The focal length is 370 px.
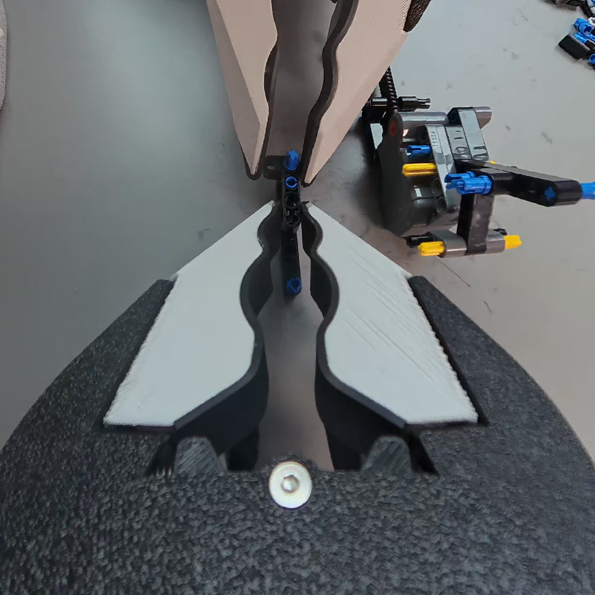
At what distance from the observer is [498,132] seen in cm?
19.5

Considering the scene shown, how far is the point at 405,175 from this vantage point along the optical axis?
0.14m

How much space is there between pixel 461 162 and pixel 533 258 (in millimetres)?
79

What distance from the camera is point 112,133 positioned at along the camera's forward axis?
163 millimetres

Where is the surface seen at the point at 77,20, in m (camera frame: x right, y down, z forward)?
(-0.110, -0.139, 0.168)

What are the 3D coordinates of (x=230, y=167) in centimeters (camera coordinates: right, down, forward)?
(-3.1, -6.3, 16.9)

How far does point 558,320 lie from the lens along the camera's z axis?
0.597 feet

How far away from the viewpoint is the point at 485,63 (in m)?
0.20

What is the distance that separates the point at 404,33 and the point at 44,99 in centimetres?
16.0

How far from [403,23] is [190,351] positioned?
0.408 feet

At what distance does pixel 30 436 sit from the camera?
6.5 centimetres

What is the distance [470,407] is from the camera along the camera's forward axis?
7.0 cm

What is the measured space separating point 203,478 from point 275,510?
1.1 centimetres

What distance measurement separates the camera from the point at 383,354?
0.257 ft

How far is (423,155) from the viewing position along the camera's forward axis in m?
0.15

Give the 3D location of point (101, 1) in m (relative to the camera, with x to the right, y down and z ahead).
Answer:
(-0.101, -0.153, 0.171)
